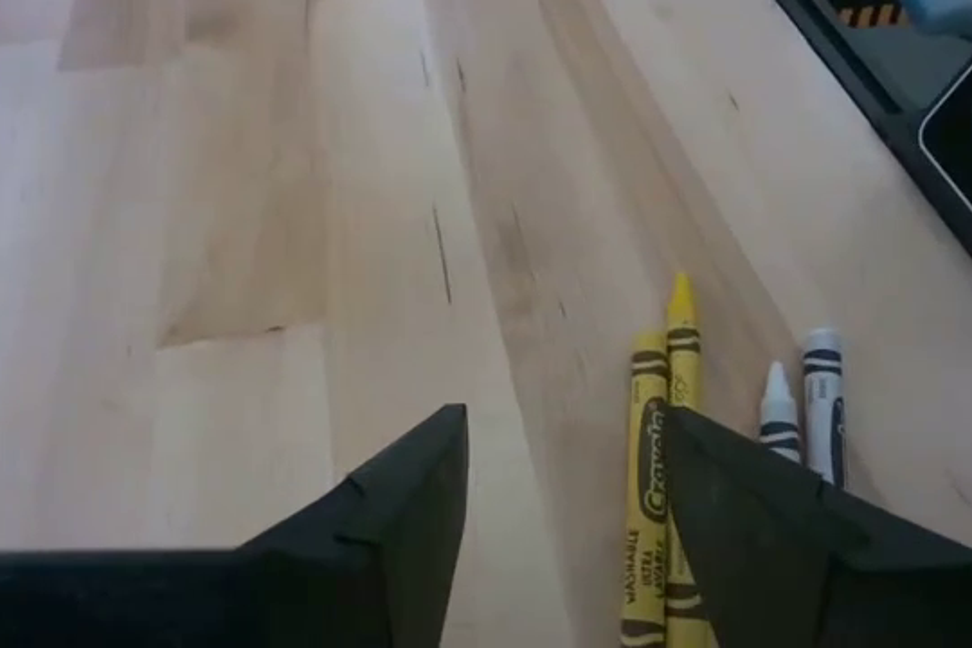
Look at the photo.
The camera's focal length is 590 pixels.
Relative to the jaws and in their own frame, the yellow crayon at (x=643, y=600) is 16mm right, 35mm down and 6mm back.
